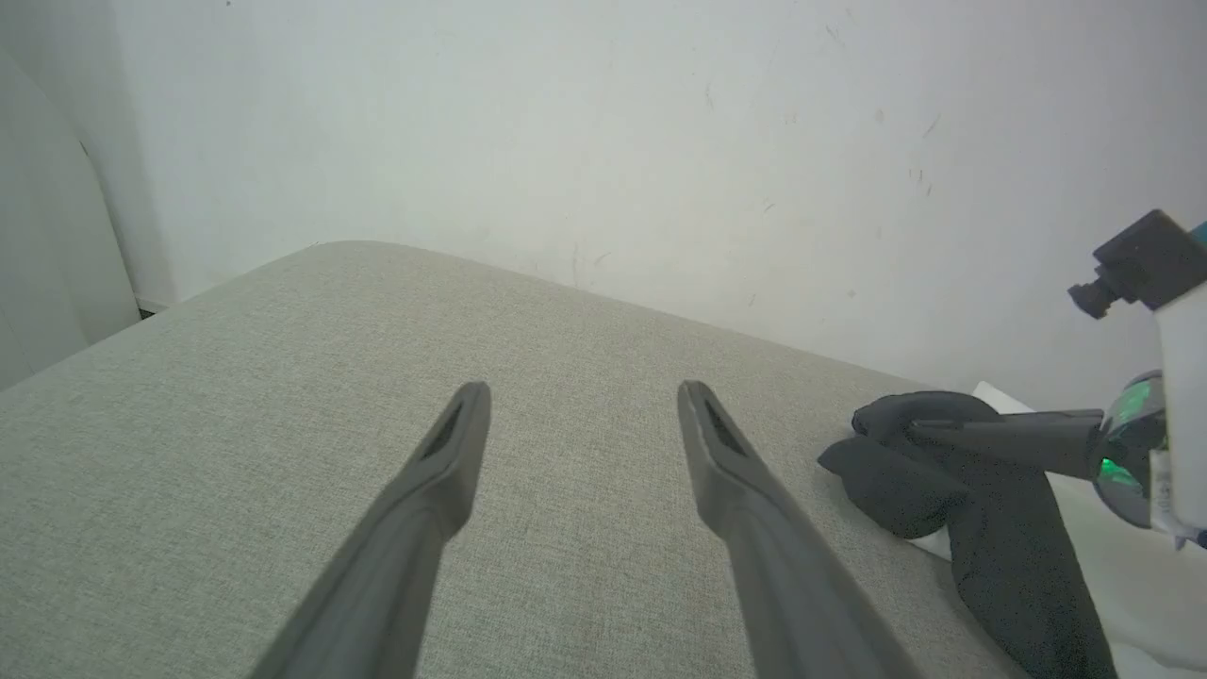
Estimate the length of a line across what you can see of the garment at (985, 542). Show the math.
Physical span ≈ 6.9 cm
Edges: (953, 576), (1047, 481)
Apparent span = √((1047 - 953)² + (576 - 481)²) = 134 px
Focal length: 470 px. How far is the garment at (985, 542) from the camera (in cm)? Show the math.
Depth = focal length · physical span / apparent span = 470 · 6.9 / 134 = 24.2 cm
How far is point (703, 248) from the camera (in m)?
0.62
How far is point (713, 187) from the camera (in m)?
0.58
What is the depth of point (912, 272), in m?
0.60
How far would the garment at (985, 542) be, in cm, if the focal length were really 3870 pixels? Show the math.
Depth = focal length · physical span / apparent span = 3870 · 6.9 / 134 = 199.3 cm
